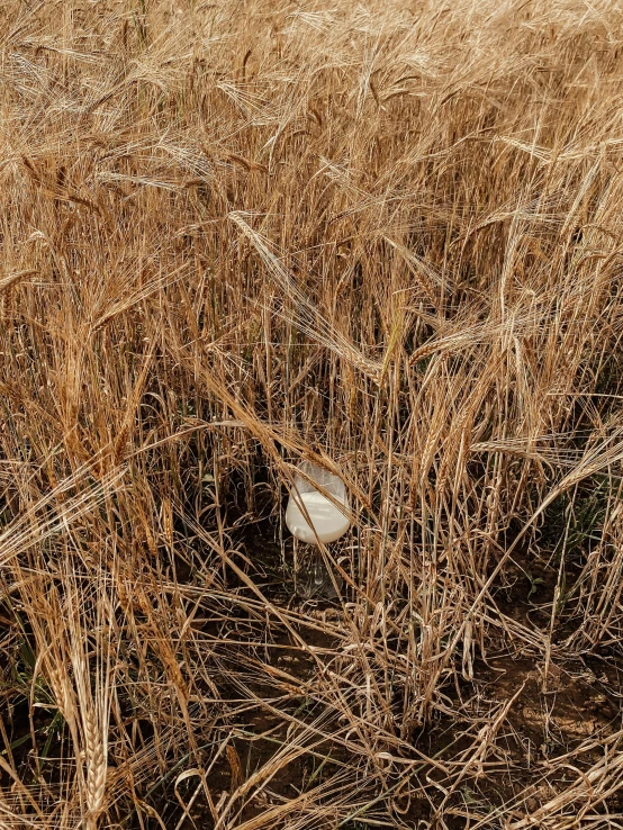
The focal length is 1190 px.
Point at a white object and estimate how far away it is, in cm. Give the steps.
Position in the image: (317, 506)
Opposite edges: (316, 465), (317, 542)
Apparent size = √((317 - 316)² + (542 - 465)²) = 77 px
True size ≈ 9.5 cm
Distance = focal length · true size / apparent size = 1190 · 9.5 / 77 = 146.8 cm
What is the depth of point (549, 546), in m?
1.620
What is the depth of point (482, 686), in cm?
142.6
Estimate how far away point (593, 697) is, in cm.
143.1
